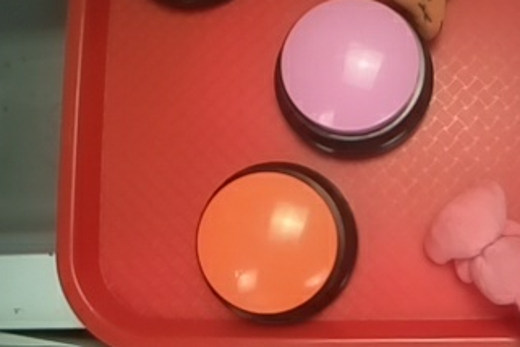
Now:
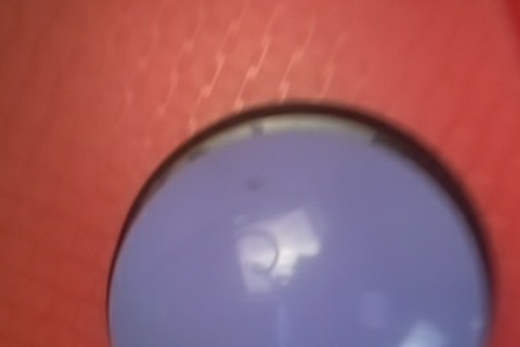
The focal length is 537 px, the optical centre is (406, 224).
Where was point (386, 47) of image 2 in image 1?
out of view
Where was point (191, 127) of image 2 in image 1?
out of view
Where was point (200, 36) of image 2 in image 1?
out of view
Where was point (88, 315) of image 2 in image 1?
out of view
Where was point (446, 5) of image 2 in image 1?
out of view
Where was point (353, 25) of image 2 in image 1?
out of view
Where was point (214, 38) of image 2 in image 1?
out of view
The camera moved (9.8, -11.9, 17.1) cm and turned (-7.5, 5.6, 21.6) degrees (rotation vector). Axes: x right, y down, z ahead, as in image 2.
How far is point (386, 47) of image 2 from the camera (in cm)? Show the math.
Match in image 1: out of view, so can't triangulate
Depth ≈ 13.1 cm
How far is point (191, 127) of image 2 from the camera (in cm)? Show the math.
Match in image 1: out of view, so can't triangulate
Depth ≈ 12.7 cm
